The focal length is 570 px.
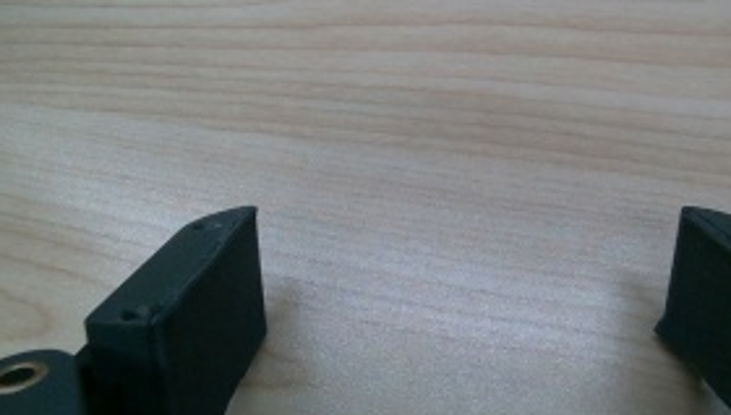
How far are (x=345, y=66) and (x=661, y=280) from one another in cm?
8.4

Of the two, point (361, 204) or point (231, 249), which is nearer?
point (231, 249)

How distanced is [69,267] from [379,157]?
0.07 metres

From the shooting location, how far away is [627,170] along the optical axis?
0.12 meters

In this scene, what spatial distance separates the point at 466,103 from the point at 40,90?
0.10 meters

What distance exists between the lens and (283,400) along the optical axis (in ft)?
0.33

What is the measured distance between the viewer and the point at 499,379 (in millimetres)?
98

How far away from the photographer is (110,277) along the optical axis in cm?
11.5

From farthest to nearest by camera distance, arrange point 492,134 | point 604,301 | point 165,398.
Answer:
1. point 492,134
2. point 604,301
3. point 165,398

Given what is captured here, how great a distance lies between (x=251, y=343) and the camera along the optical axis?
0.10 metres

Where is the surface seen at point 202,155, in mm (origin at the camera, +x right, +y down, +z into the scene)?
(-35, -11, 127)

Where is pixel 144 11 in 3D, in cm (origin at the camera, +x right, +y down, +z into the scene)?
(-5.6, -5.0, 15.1)

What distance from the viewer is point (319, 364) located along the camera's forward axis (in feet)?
0.34

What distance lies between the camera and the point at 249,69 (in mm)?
139

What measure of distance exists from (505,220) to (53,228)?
0.09 m

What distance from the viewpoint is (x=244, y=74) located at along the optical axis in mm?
138

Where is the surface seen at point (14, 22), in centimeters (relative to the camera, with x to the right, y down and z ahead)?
(-8.9, -4.7, 15.3)

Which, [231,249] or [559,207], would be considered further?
[559,207]

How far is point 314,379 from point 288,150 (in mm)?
50

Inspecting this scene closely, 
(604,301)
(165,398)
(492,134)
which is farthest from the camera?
(492,134)

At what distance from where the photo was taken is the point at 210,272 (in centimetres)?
7.4

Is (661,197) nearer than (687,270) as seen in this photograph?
No

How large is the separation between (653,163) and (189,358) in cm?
9.9
